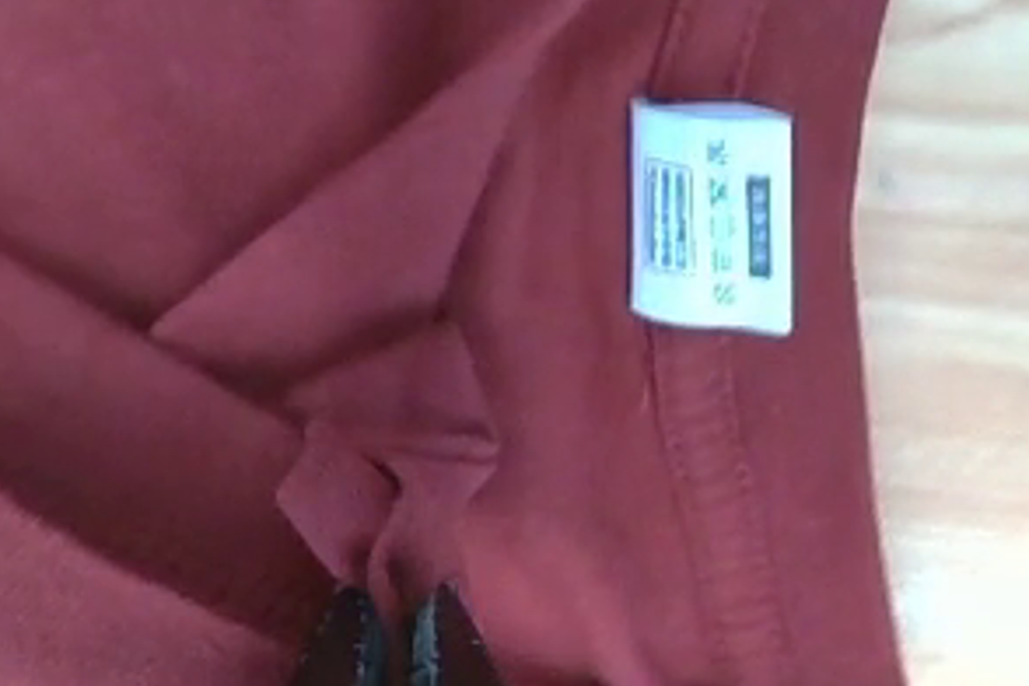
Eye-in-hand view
What's the actual width across the small white label in centimeters?
=> 1.8
